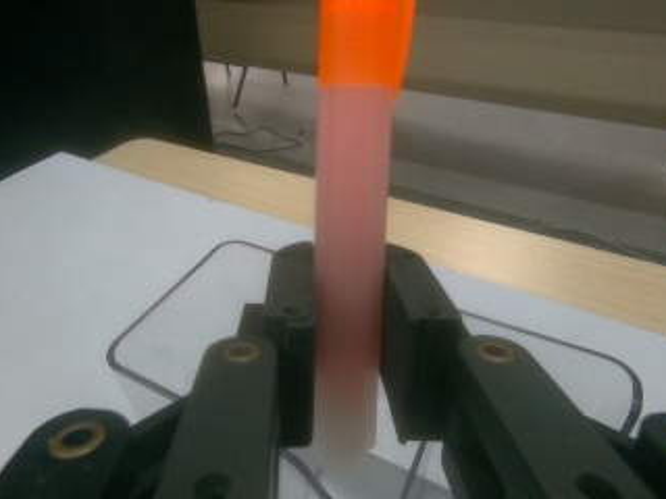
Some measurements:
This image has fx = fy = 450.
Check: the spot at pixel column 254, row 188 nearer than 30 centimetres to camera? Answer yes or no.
no
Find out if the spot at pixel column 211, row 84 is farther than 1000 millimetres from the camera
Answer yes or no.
yes
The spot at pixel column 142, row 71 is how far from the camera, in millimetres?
1026
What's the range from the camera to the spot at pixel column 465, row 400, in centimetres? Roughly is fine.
7
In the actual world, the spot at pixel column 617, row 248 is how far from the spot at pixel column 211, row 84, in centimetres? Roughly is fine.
212
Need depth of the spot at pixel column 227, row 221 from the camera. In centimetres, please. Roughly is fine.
35
